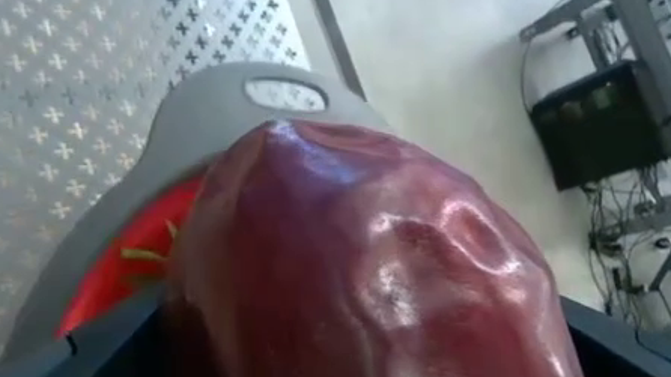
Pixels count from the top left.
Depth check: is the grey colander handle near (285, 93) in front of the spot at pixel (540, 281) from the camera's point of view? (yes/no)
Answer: No.
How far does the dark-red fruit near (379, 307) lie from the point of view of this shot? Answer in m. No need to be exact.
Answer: 0.06 metres.
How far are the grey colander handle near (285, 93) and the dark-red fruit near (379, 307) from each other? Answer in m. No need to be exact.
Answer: 0.12 metres.
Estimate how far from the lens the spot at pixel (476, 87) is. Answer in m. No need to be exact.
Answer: 2.22 metres.
